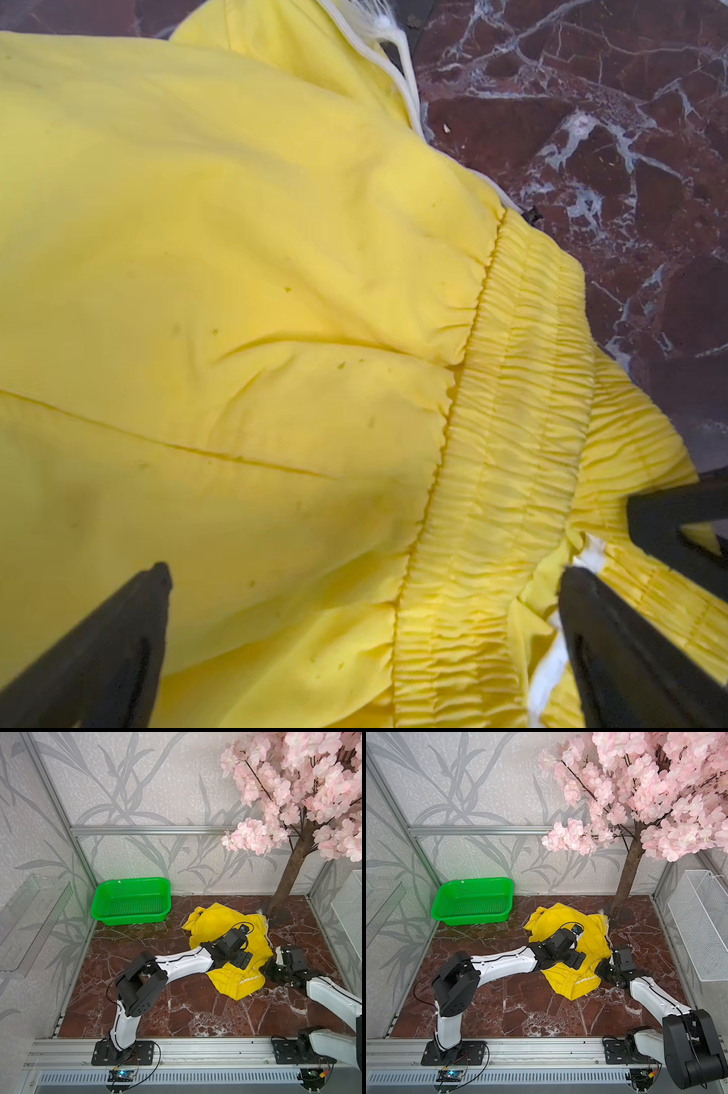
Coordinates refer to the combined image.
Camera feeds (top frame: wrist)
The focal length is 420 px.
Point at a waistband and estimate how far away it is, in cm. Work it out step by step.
Pixel: (510, 402)
Endpoints: (442, 464), (574, 492)
Span in the image = sqrt((574 - 442)**2 + (492 - 464)**2) = 135 px
Actual span ~ 4.6 cm
Distance from the camera = focal length * actual span / span in the image = 420 * 4.6 / 135 = 14.3 cm
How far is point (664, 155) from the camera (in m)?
0.264
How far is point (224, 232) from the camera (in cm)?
17.1
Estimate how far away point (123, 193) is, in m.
0.173
